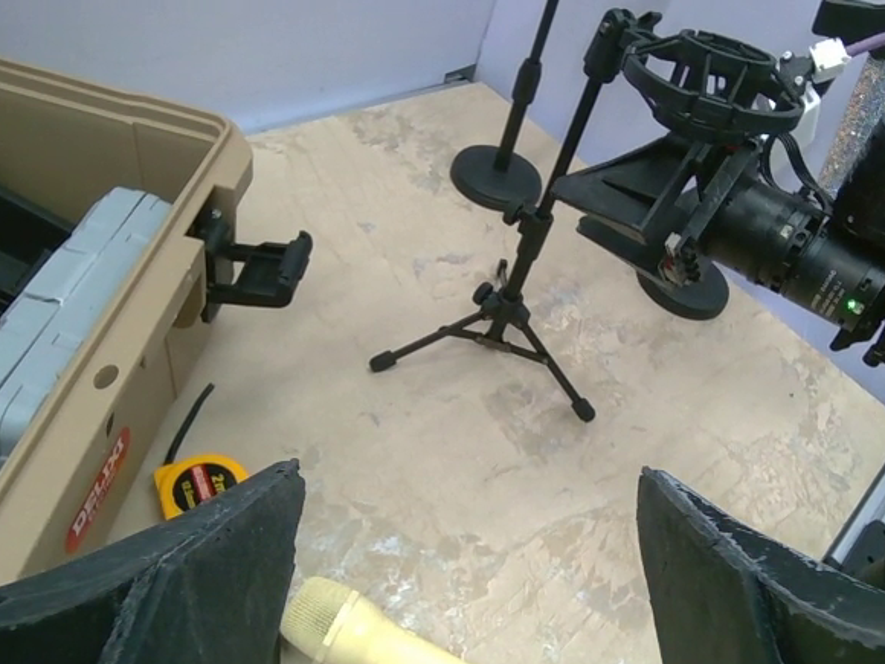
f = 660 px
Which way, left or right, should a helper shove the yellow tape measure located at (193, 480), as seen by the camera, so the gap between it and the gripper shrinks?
Right.
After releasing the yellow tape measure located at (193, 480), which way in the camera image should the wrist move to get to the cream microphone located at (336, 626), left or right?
Right.
